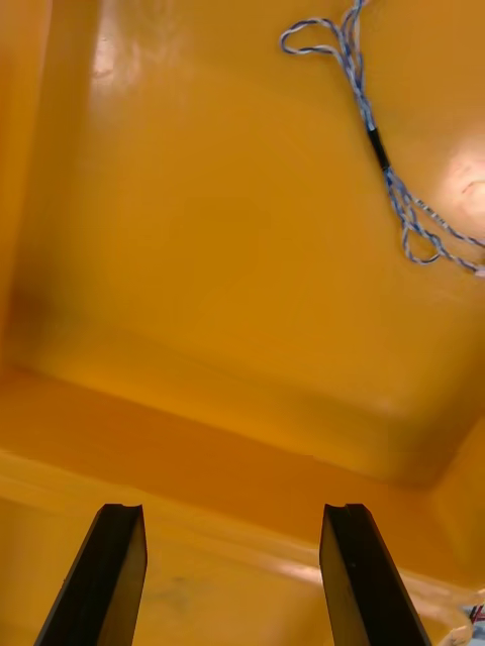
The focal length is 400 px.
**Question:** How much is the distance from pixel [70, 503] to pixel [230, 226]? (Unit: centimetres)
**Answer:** 16.9 centimetres

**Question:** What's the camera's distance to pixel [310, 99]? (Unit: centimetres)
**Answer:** 19.2 centimetres

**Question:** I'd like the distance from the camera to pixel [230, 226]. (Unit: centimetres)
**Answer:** 21.5 centimetres

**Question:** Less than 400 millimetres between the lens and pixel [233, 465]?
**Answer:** yes

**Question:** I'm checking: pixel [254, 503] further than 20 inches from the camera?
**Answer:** no

